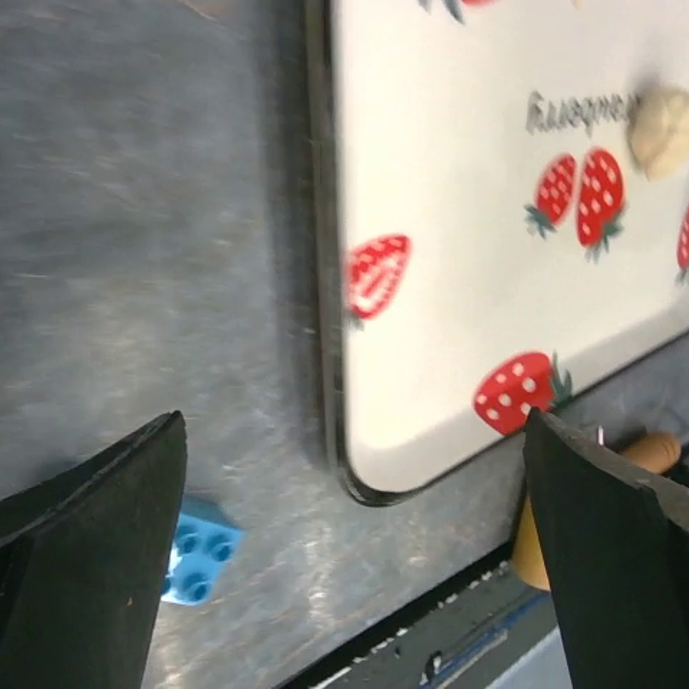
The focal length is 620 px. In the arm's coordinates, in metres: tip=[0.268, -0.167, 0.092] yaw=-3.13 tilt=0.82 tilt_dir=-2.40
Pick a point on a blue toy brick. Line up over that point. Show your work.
Blue toy brick: at (208, 537)
Spot straight below the gripper: (201, 329)
Offset right in the image ≈ -0.013 m
Offset up in the image ≈ -0.070 m
Image right, in the arm's axes = (cos(yaw), sin(yaw)) = (cos(-3.13), sin(-3.13)) = (-1.000, -0.012)
Image up, in the arm's axes = (-sin(yaw), cos(yaw)) = (0.012, -1.000)
Move = offset right × image right + offset up × image up = -0.013 × (-1.000, -0.012) + (-0.070) × (0.012, -1.000) = (0.012, 0.070) m
New position = tip + move = (0.268, -0.167) + (0.012, 0.070) = (0.280, -0.097) m
Length of the move = √(0.012² + 0.070²) = 0.071 m
Already lined up (within 0.02 m)? 0.071 ≥ 0.02, so no
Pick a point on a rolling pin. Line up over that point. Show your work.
Rolling pin: at (661, 455)
Spot straight below the gripper: (201, 329)
Offset right in the image ≈ 0.353 m
Offset up in the image ≈ -0.180 m
Image right, in the arm's axes = (cos(yaw), sin(yaw)) = (cos(-3.13), sin(-3.13)) = (-1.000, -0.012)
Image up, in the arm's axes = (-sin(yaw), cos(yaw)) = (0.012, -1.000)
Move = offset right × image right + offset up × image up = 0.353 × (-1.000, -0.012) + (-0.180) × (0.012, -1.000) = (-0.355, 0.176) m
New position = tip + move = (0.268, -0.167) + (-0.355, 0.176) = (-0.087, 0.009) m
Length of the move = √((-0.355)² + 0.176²) = 0.396 m
Already lined up (within 0.02 m)? 0.396 ≥ 0.02, so no
